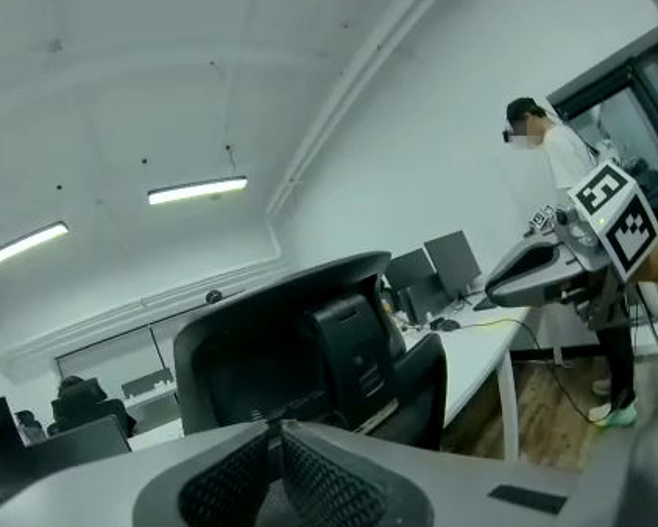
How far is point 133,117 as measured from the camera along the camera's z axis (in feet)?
5.749

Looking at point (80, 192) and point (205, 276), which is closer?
point (80, 192)

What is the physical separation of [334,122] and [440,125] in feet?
3.699

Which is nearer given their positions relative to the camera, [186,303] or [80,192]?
[80,192]

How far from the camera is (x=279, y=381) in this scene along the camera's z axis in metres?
0.216

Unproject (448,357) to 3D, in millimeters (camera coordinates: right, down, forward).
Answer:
(472, 343, 843)

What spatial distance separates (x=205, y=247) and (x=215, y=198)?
0.847m

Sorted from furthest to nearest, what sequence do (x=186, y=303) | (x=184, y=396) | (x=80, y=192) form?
(x=186, y=303)
(x=80, y=192)
(x=184, y=396)

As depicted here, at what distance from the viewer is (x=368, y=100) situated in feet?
7.962

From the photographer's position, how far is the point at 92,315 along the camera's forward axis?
2295mm

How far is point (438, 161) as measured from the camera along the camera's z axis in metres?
2.092

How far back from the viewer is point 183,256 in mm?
3324

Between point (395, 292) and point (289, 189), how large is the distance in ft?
8.648

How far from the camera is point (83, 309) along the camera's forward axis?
7.386 feet

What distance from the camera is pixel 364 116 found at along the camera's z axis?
8.312 feet

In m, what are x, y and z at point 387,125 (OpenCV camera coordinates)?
(0.634, -1.424, 2.370)

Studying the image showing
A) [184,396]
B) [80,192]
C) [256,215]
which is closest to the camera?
[184,396]

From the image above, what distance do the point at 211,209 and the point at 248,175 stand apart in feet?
2.888

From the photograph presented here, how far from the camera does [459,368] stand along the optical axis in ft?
2.383

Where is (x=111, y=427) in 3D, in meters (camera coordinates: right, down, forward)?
(-0.775, 0.583, 0.488)

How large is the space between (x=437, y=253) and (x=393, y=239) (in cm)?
116.1

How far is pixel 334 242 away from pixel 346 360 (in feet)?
10.628
